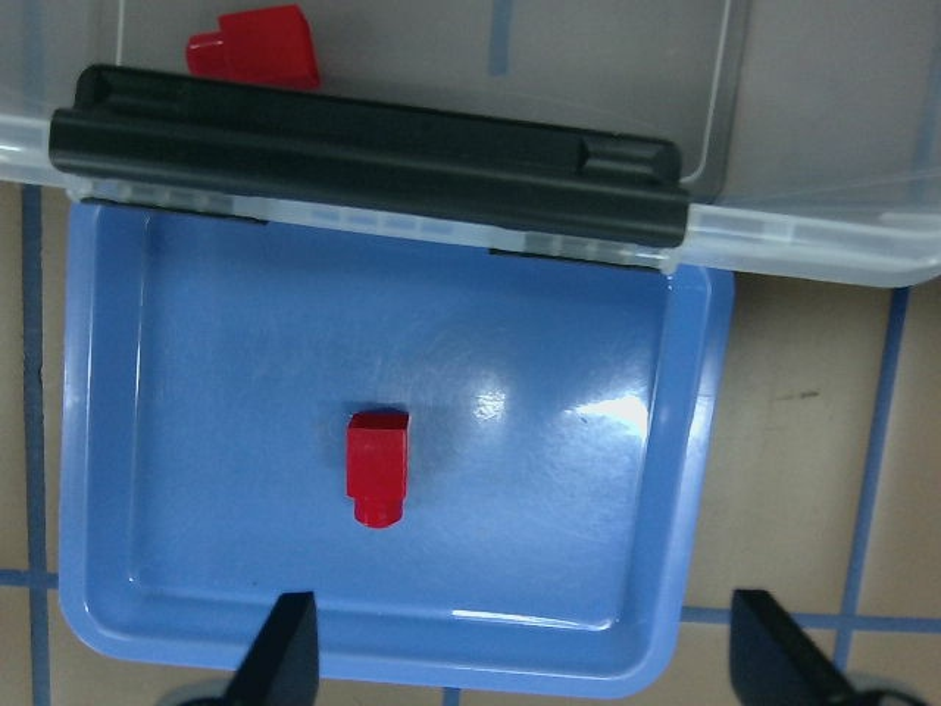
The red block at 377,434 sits 20.0cm from the gripper's fingertips.
